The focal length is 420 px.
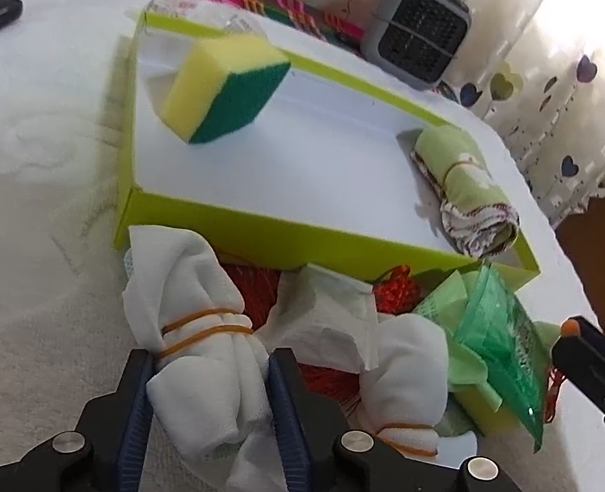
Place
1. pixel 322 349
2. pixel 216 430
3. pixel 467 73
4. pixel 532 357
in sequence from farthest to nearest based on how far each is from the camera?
pixel 467 73 → pixel 532 357 → pixel 322 349 → pixel 216 430

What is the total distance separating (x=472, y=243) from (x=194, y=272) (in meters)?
0.219

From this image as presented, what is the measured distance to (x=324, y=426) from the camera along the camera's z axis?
80mm

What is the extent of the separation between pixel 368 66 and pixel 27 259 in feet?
1.439

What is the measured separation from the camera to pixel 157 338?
0.102 meters

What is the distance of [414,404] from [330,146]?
17.9 centimetres

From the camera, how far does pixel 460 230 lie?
0.875 feet

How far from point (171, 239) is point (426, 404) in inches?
4.32

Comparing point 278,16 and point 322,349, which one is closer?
point 322,349

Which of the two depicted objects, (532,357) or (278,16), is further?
(278,16)

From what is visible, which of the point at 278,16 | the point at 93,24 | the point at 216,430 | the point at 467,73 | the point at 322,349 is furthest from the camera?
the point at 467,73

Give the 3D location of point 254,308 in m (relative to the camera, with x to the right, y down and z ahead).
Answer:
(-0.018, 0.024, 0.161)

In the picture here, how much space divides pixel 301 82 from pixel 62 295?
8.61 inches

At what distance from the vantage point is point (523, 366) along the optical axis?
172 millimetres

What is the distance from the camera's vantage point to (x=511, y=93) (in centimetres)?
72.0

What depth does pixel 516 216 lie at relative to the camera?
256mm

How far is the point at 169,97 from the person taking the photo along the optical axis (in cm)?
19.8

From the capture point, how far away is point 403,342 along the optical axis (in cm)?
15.5

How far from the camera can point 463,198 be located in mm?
272

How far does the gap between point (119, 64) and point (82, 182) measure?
0.104 m

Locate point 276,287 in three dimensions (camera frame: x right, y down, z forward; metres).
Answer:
(-0.011, 0.018, 0.177)

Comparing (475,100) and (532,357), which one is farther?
(475,100)

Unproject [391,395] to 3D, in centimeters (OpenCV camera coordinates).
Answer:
(3.5, 5.4, 14.7)
